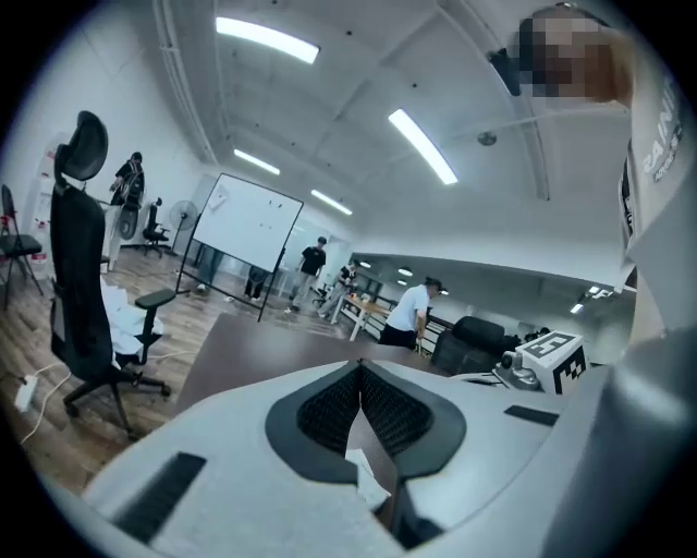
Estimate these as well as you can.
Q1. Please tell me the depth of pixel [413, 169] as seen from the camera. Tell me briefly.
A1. Its depth is about 293 centimetres.

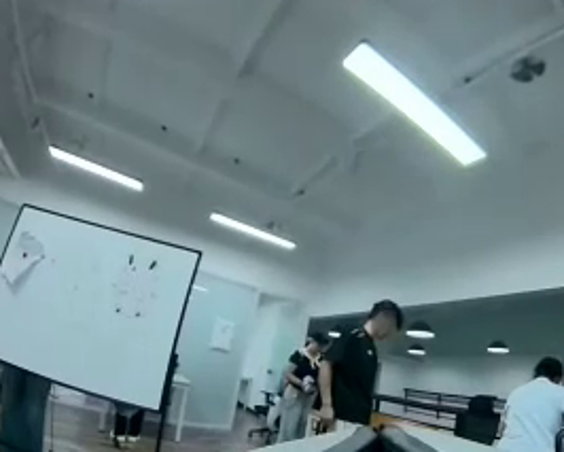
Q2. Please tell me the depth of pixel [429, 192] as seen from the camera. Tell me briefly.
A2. Its depth is about 388 centimetres.

